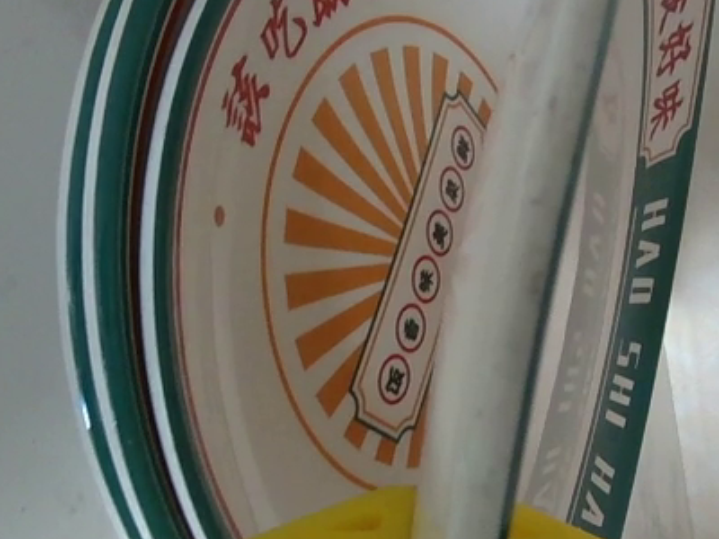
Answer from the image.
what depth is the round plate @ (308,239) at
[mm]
The distance from the camera to the round plate @ (308,239) comes out to 138 millimeters.

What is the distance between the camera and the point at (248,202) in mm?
Looking through the camera, the point at (248,202) is about 125 millimeters away.

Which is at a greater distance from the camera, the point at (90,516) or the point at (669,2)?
Between the point at (669,2) and the point at (90,516), the one that lies farther from the camera is the point at (669,2).

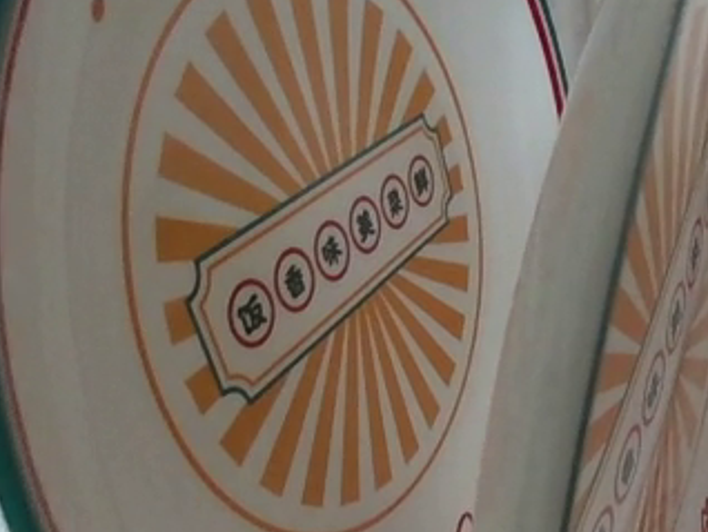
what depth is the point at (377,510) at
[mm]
The distance from the camera to the point at (377,510) comes out to 196 millimeters.

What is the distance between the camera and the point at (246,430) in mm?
Looking through the camera, the point at (246,430) is about 161 millimeters away.

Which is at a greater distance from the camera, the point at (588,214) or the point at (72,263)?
Between the point at (72,263) and the point at (588,214), the one that lies farther from the camera is the point at (72,263).

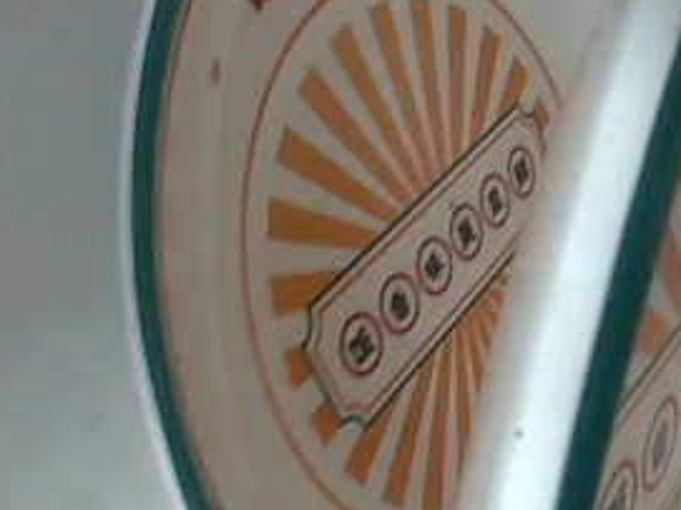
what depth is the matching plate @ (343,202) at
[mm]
The distance from the camera to the matching plate @ (343,202) comes out to 189 millimeters.

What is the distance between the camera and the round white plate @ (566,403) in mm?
Looking through the camera, the round white plate @ (566,403) is about 53 millimeters away.

